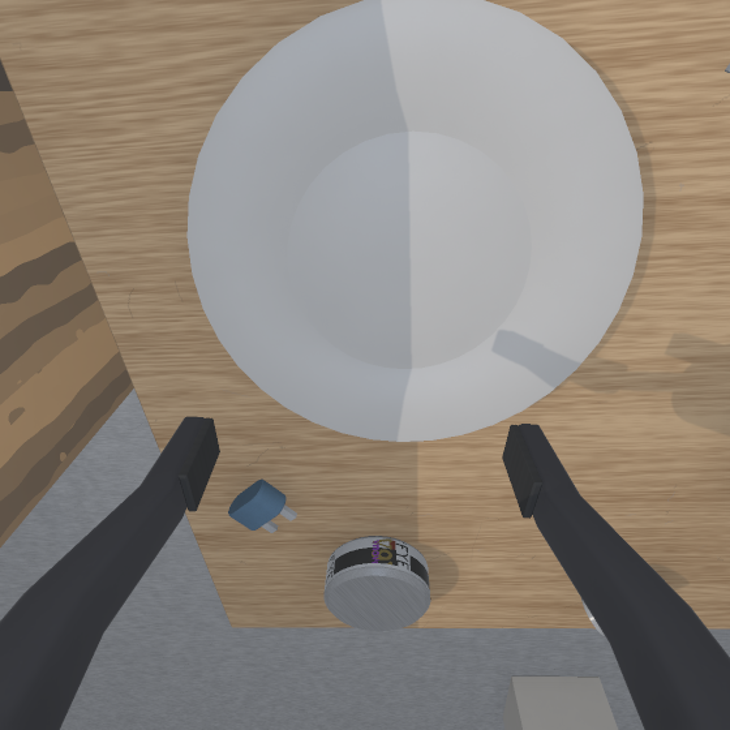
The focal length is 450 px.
Question: 450 mm — is the can at x=377, y=584 closer than that to the camera?
Answer: Yes.

Question: Which object has the greater depth, the charger at x=260, y=507 or the plate at x=415, y=218?
Answer: The charger.

Question: what is distance between the plate at x=415, y=218 and the can at x=377, y=584
A rough figure will do.
Answer: About 266 mm.

Question: Find the depth of the spot at pixel x=3, y=316. A rough figure will do.
Answer: About 577 mm.

Question: Depth estimate for the spot at pixel x=98, y=501, please. A rough figure will do.
Answer: About 1745 mm.

Question: Let me know the depth of the spot at pixel x=306, y=13. A rough figure will do.
Answer: About 188 mm.

Question: What is the depth value of the spot at pixel x=41, y=185? A rough figure will do.
Answer: About 648 mm.

